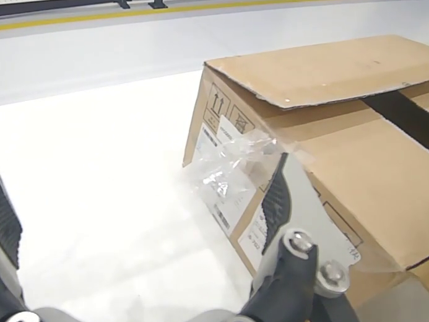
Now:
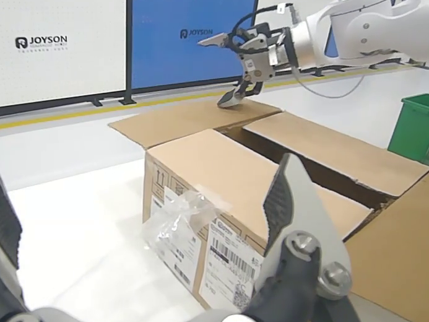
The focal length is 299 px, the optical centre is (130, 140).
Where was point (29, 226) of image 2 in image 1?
[43, 144]
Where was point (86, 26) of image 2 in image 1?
out of view
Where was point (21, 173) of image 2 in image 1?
[41, 78]
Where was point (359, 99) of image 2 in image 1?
[421, 25]
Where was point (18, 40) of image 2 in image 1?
out of view
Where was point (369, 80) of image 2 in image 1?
out of view
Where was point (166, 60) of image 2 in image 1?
out of view
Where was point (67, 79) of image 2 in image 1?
out of view
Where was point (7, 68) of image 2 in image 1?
out of view
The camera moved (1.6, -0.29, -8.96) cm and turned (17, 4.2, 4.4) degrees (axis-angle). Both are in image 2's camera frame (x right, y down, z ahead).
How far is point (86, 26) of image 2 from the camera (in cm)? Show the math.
Match in image 1: out of view, so can't triangulate
Depth ~ 246.2 cm
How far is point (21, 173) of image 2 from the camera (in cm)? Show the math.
Match in image 1: (41, 78)
Lens distortion: small
Corrected for the turn = (41, 78) rotated by (-17, -4.2, -4.4) degrees = (17, 175)
Shift in x = 17 - 21 = -4 px, too small to triangulate
Depth ~ 181.9 cm
